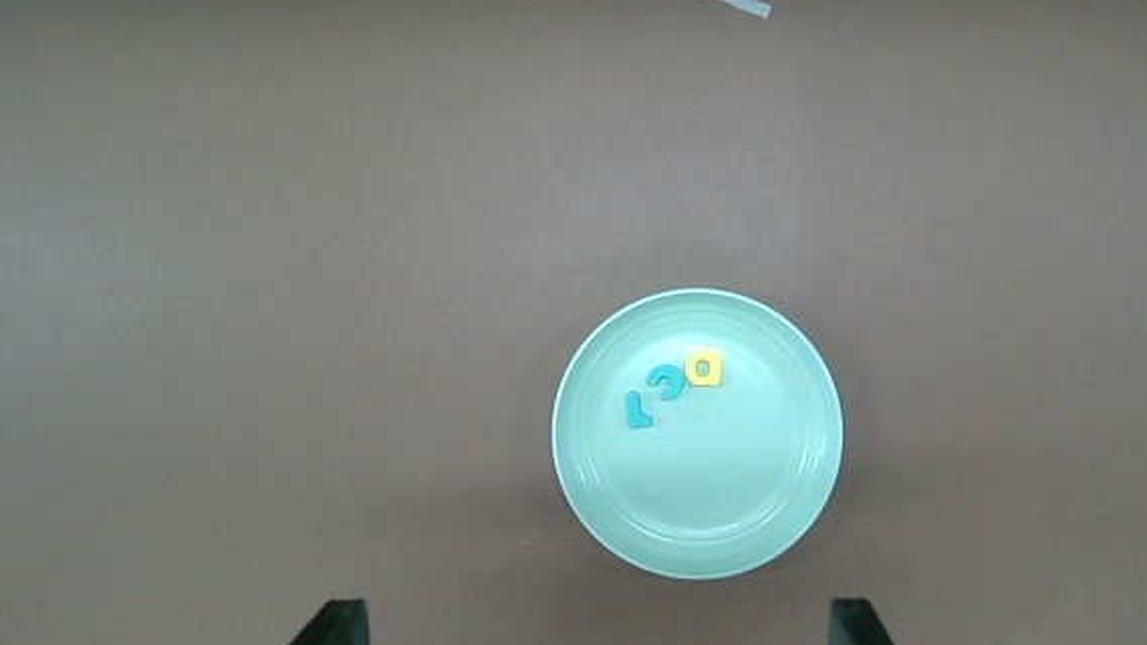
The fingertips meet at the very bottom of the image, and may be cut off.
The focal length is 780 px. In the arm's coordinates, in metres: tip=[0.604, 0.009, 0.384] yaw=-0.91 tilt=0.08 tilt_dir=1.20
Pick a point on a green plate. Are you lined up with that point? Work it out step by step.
Green plate: at (696, 422)
Spot straight below the gripper: (661, 399)
Offset right in the picture ≈ 0.024 m
Offset up in the picture ≈ -0.016 m
Picture right, in the arm's axes = (cos(yaw), sin(yaw)) = (cos(-0.91), sin(-0.91)) = (0.614, -0.790)
Picture up, in the arm's axes = (-sin(yaw), cos(yaw)) = (0.790, 0.614)
Move = offset right × picture right + offset up × picture up = 0.024 × (0.614, -0.790) + (-0.016) × (0.790, 0.614) = (0.002, -0.029) m
Target = tip + move = (0.604, 0.009) + (0.002, -0.029) = (0.606, -0.020) m
Length of the move = √(0.002² + (-0.029)²) = 0.029 m
Lined up (within 0.02 m)? 0.029 ≥ 0.02, so no
